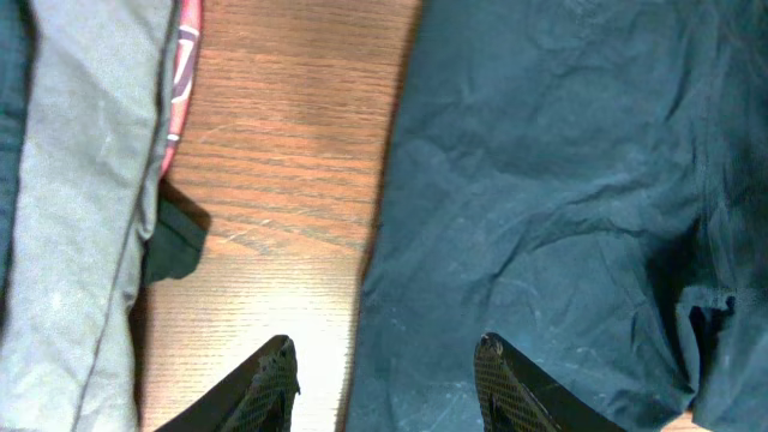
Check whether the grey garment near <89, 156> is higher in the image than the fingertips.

Yes.

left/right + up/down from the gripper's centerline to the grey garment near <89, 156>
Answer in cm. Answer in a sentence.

The end effector points straight at the grey garment near <89, 156> after shifting 17cm to the left and 0cm up.

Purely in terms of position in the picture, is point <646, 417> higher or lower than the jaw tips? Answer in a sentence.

Point <646, 417> is lower in the picture.

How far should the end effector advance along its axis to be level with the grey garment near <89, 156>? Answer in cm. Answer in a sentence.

Along where the gripper points, the separation between its tips and the grey garment near <89, 156> is 14cm.

